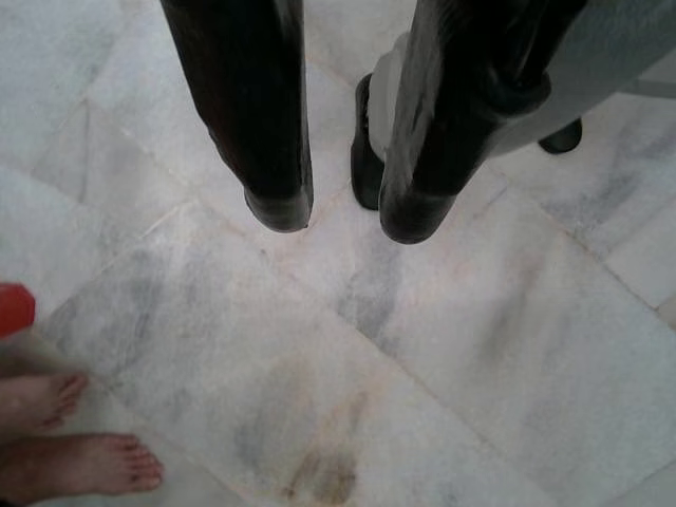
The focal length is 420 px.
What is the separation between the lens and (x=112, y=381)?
23.54 inches

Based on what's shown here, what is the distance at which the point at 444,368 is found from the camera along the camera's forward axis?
0.605m

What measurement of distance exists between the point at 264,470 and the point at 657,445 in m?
0.581

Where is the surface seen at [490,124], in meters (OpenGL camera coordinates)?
(0.022, 0.020, -0.060)

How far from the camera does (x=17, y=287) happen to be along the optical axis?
22.17 inches

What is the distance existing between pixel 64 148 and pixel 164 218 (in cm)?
16.6

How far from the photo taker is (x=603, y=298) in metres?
0.598

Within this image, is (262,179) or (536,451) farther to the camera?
(536,451)

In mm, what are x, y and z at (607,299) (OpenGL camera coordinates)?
(387, -55, -598)

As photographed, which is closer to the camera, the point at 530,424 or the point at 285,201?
the point at 285,201

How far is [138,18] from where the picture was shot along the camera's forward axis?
0.558 meters

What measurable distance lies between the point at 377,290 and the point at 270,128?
543 mm

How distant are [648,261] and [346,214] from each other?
0.434 meters

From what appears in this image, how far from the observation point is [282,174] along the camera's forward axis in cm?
7.1

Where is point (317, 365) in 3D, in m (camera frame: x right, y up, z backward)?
(-0.031, -0.151, -0.603)

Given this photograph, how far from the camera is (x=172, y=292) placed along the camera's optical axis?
0.592 meters

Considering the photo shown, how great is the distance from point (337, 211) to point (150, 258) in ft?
0.889

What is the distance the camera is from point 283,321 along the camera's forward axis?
598 millimetres

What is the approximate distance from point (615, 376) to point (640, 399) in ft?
0.172

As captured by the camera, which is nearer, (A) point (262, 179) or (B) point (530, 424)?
(A) point (262, 179)

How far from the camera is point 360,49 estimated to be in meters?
0.546
